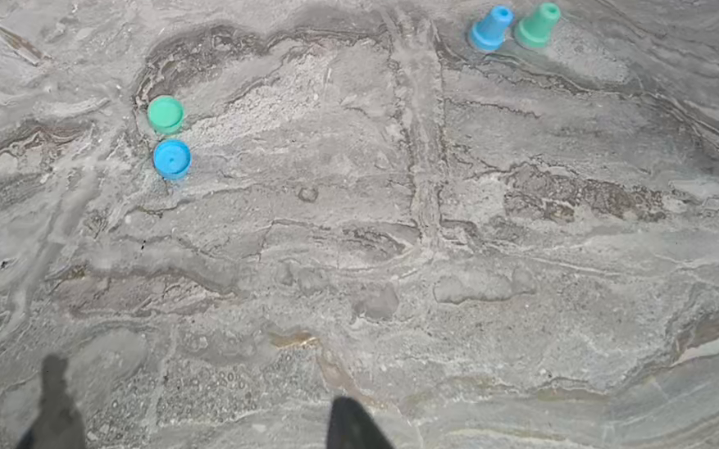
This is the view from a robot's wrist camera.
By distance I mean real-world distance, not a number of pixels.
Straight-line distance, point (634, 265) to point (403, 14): 23.7 centimetres.
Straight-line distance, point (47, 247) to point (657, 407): 37.8 centimetres.
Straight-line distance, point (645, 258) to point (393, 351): 19.5 centimetres.
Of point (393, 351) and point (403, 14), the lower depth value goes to point (393, 351).
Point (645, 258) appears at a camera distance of 45.2 centimetres.
